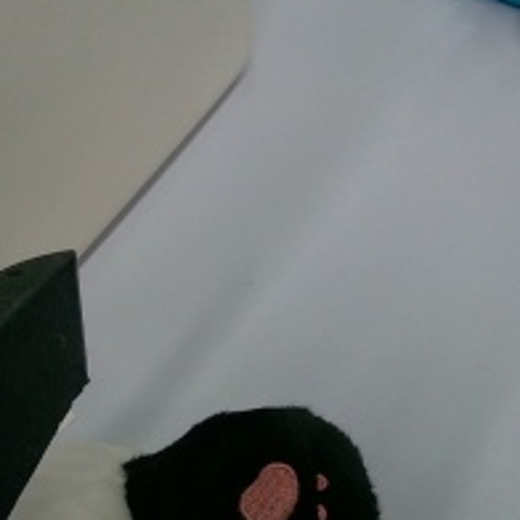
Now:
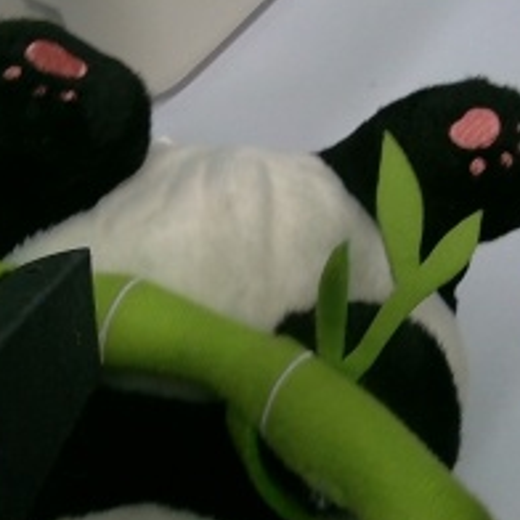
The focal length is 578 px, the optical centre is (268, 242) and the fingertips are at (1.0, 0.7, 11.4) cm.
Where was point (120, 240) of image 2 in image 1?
out of view
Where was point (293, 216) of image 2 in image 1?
out of view
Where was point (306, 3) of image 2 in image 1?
[185, 185]
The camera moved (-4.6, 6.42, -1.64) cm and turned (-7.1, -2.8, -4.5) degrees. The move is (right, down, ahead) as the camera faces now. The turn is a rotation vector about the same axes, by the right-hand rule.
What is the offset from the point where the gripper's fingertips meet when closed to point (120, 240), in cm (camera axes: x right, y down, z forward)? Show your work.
Match in image 1: out of view, so can't triangulate
Estimated depth ≈ 13.6 cm
Right of the camera = (x − centre x) × depth ÷ focal length = (120 − 268) × 13.6 ÷ 578 = -3.5 cm
Down from the camera = (y − centre y) × depth ÷ focal length = (240 − 242) × 13.6 ÷ 578 = 0.0 cm
From the fingertips = (right, down, depth) − fingertips = (-3.5, 0.0, 13.6) − (1.0, 0.7, 11.4) = (-4.5, -0.7, 2.2) cm
Between the fingers? no
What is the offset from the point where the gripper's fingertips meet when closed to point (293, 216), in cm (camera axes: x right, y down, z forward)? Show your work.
Match in image 1: out of view, so can't triangulate
Estimated depth ≈ 13.8 cm
Right of the camera = (x − centre x) × depth ÷ focal length = (293 − 268) × 13.8 ÷ 578 = 0.6 cm
Down from the camera = (y − centre y) × depth ÷ focal length = (216 − 242) × 13.8 ÷ 578 = -0.6 cm
From the fingertips = (right, down, depth) − fingertips = (0.6, -0.6, 13.8) − (1.0, 0.7, 11.4) = (-0.4, -1.3, 2.4) cm
Between the fingers? no
